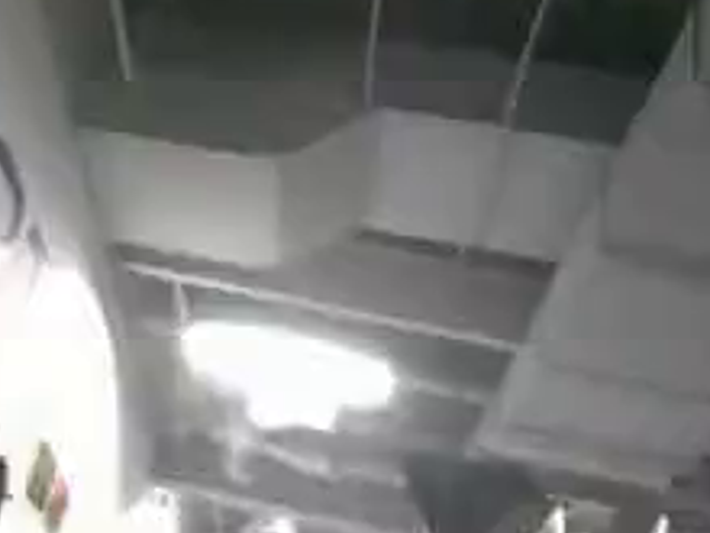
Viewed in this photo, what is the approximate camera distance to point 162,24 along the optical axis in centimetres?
555.6

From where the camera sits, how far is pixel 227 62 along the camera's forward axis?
5.402 m

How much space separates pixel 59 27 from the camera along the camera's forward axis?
501.3 centimetres

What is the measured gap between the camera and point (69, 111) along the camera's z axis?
17.506ft
